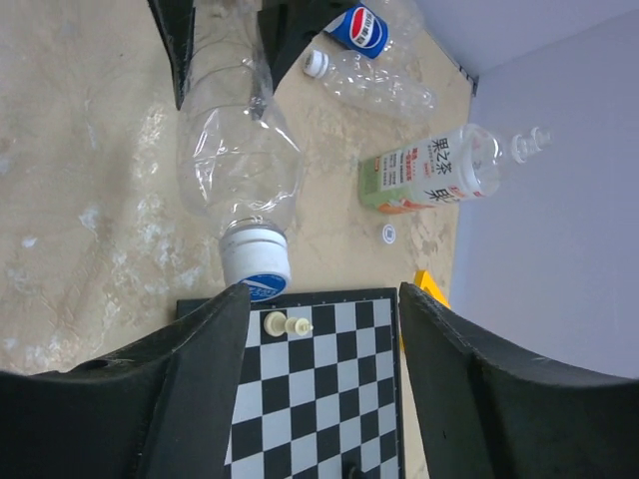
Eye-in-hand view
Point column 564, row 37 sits 0.745 metres from the camera.
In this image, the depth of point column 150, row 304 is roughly 0.358 metres.
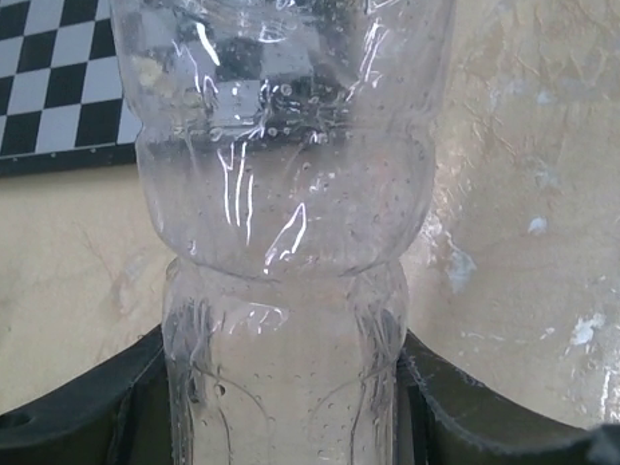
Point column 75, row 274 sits 0.367 metres from the camera.
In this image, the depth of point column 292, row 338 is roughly 0.083 metres.
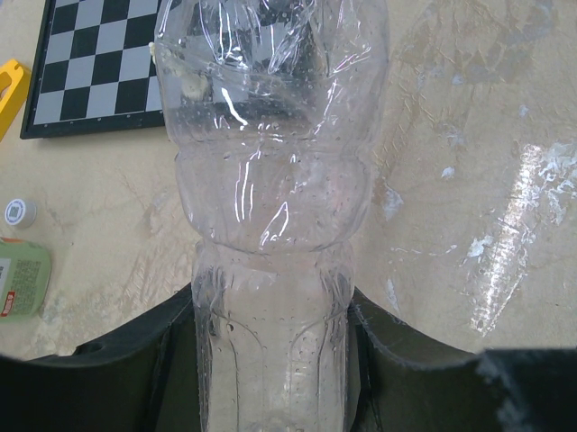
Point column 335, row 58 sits 0.078 metres from the camera.
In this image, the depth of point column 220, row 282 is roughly 0.085 metres.
